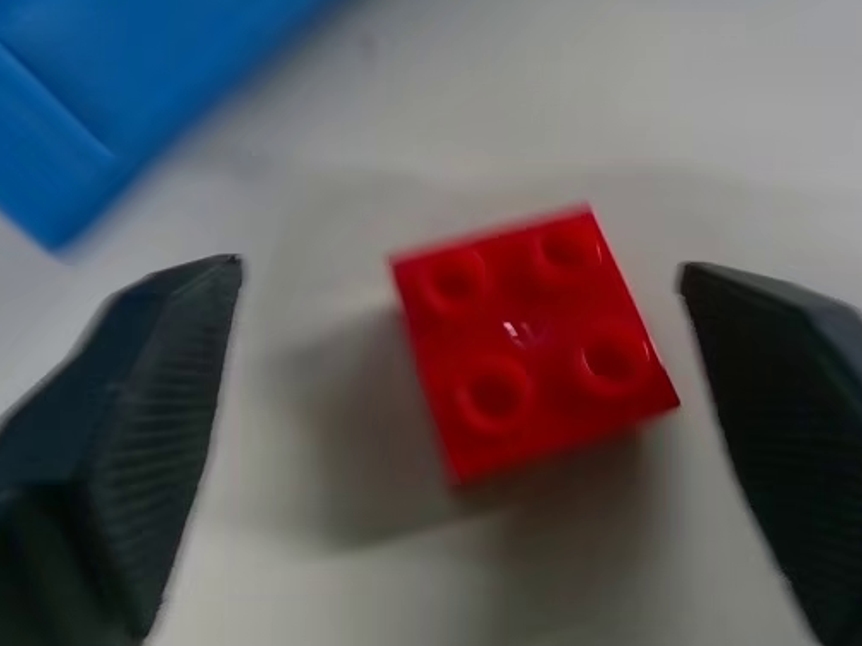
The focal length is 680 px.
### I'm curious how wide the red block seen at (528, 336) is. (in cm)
3.3cm

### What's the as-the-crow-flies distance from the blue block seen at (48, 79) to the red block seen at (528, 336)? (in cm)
8.9cm

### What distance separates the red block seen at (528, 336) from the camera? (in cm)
9.8cm

